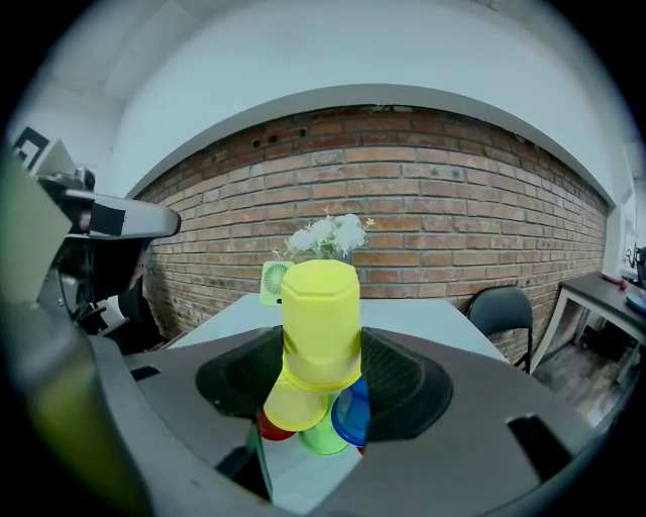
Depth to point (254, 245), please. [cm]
57.9 cm.
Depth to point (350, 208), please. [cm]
48.5 cm.
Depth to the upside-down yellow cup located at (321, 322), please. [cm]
8.2 cm.
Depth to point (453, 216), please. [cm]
41.6 cm.
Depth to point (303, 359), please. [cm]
8.5 cm.
